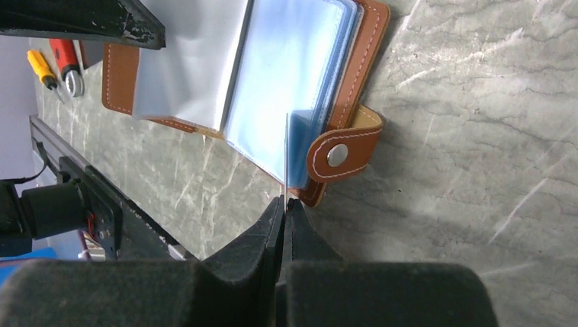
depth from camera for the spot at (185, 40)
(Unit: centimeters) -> Roughly 18.4 centimeters from the viewpoint.
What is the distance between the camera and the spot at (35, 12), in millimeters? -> Approximately 157 millimeters.
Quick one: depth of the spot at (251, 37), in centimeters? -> Somewhere near 17.4 centimeters.
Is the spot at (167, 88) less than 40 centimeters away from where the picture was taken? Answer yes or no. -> Yes
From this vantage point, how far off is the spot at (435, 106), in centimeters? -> 12.9 centimeters or so.
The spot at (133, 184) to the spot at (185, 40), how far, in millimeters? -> Best guess: 215 millimeters.
